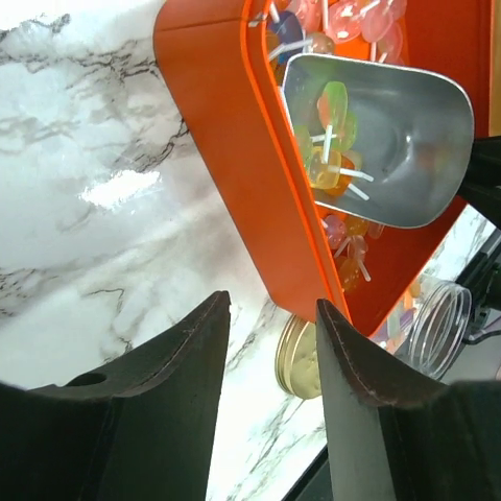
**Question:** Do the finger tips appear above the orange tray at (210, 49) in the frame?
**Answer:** No.

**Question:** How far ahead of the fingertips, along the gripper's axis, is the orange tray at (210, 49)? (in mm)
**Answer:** ~59 mm.

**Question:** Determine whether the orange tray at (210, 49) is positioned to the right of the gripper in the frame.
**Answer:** No.

